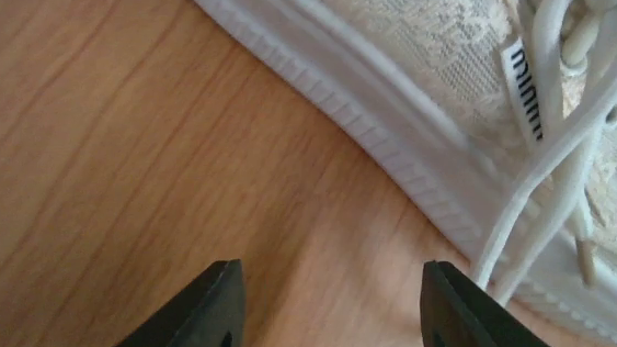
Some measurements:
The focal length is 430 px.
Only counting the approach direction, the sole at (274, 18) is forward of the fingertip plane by 1.6 inches.
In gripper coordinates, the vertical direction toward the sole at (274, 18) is up.
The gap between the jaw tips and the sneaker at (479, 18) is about 2.6 inches.
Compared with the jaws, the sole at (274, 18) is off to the left.
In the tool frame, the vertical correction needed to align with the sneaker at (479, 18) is 2.2 inches up.
